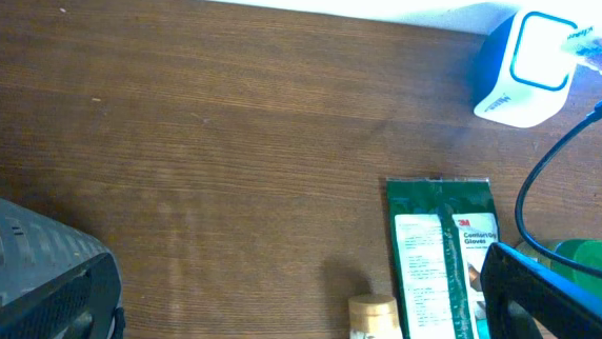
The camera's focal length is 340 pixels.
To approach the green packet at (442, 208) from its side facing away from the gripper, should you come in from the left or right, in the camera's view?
right

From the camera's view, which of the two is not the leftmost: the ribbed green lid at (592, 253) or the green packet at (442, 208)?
the ribbed green lid

